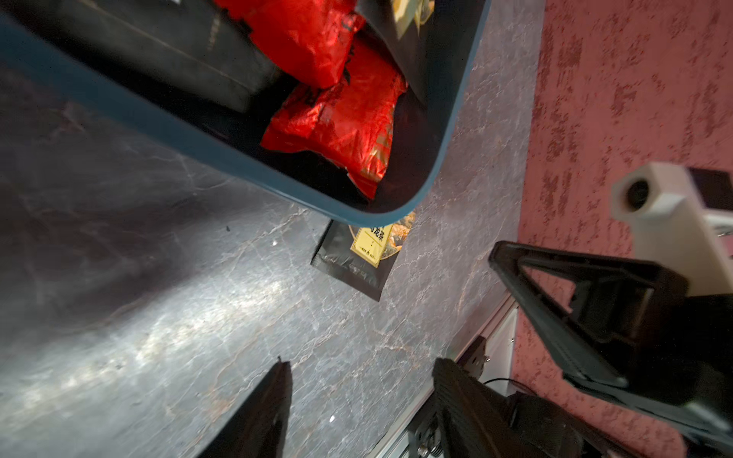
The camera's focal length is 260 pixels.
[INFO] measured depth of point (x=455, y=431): 7.9 centimetres
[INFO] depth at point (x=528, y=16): 35.2 centimetres
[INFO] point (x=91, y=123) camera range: 9.0 centimetres
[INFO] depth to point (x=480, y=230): 35.6 centimetres
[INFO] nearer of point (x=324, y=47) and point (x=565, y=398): point (x=324, y=47)
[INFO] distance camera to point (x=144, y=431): 11.6 centimetres
